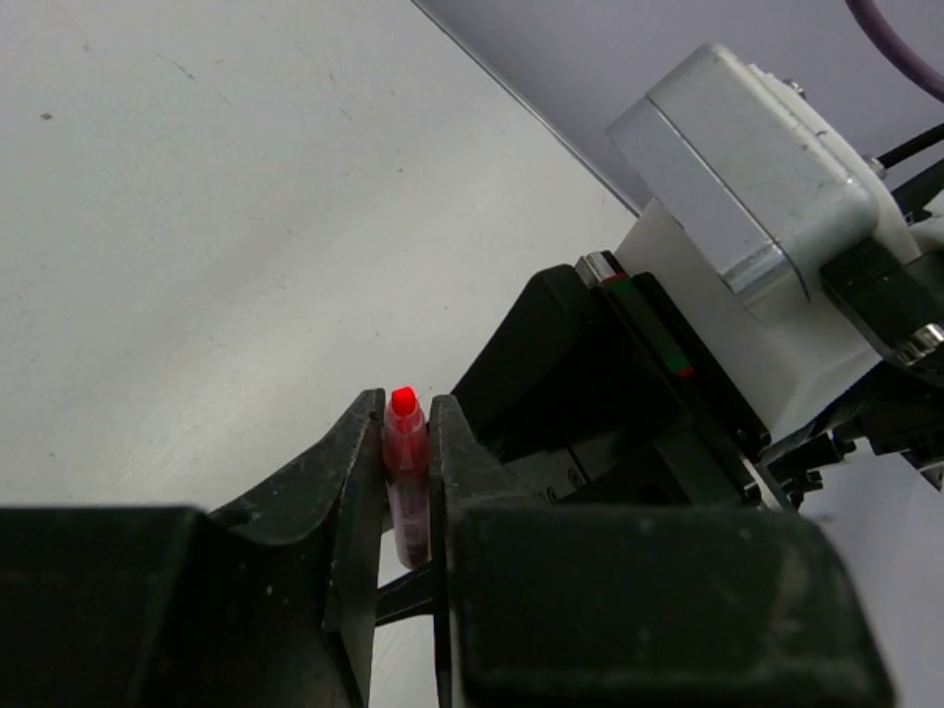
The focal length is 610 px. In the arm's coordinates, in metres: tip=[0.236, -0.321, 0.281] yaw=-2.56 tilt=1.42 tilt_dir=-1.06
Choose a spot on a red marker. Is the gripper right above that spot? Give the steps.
Red marker: pixel (404, 446)
Going straight down, the gripper lands at: (231, 568)
Error right in the image ~ -0.006 m, ignoring height (the point only appears right of the landing spot because of the viewpoint)
Error up in the image ~ -0.015 m, ignoring height (the point only appears above the landing spot because of the viewpoint)
Image right, in the arm's axes = (cos(yaw), sin(yaw)) = (cos(-2.56), sin(-2.56)) = (-0.836, -0.549)
Image up, in the arm's axes = (-sin(yaw), cos(yaw)) = (0.549, -0.836)
Move = error right * image right + error up * image up = -0.006 * (-0.836, -0.549) + (-0.015) * (0.549, -0.836) = (-0.003, 0.016) m
Target = tip + move = (0.236, -0.321) + (-0.003, 0.016) = (0.233, -0.305) m
Length of the move = sqrt((-0.003)**2 + 0.016**2) = 0.016 m
Lined up (within 0.02 m)? 0.016 < 0.02, so yes
